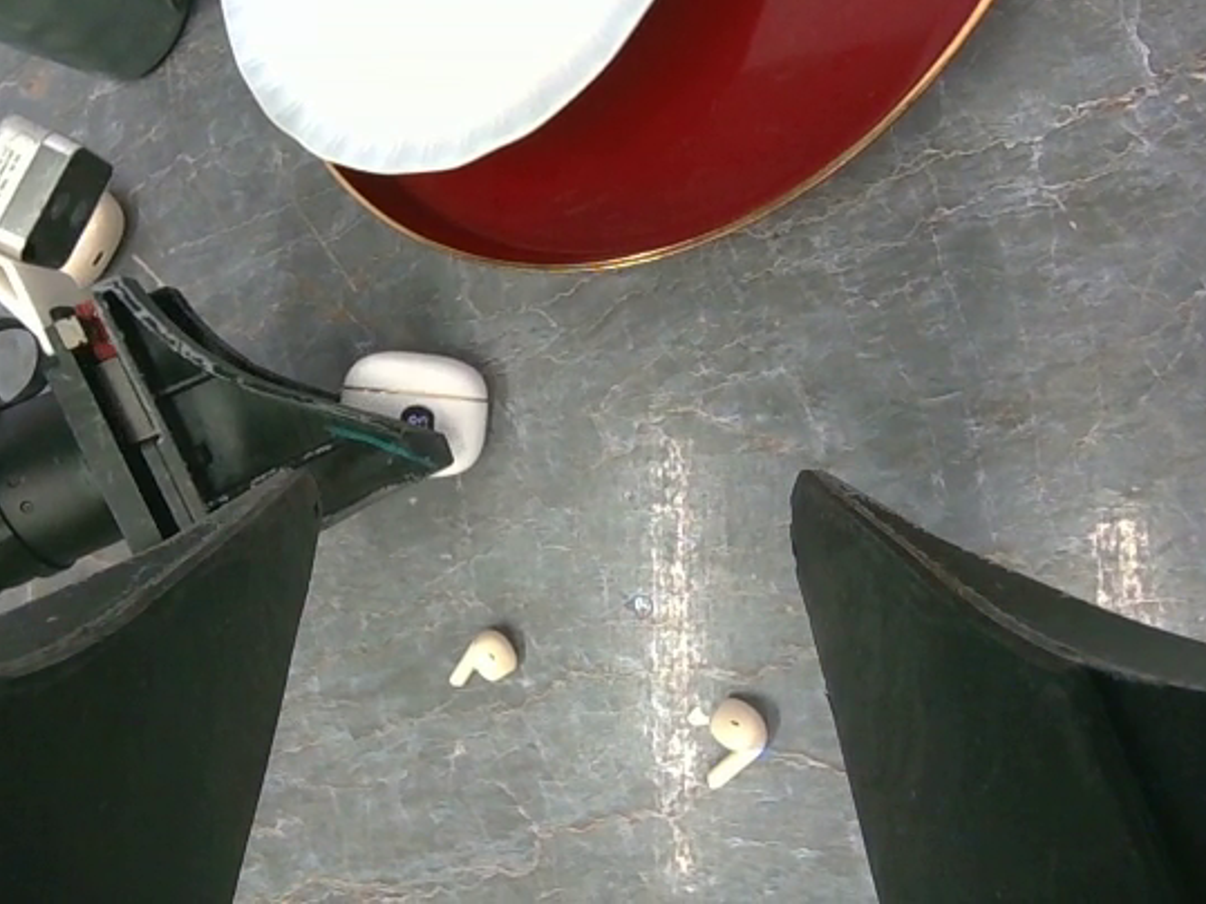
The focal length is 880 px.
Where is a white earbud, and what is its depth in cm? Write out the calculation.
Pixel: (735, 723)
Endpoints: (736, 774), (739, 700)
Span in the image = √((739 - 736)² + (774 - 700)²) = 74 px
Physical span ≈ 2.5 cm
Depth = focal length × physical span / span in the image = 880 × 2.5 / 74 = 29.7 cm
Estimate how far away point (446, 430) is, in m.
0.323
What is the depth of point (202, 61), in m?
0.422
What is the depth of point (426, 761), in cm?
34.1
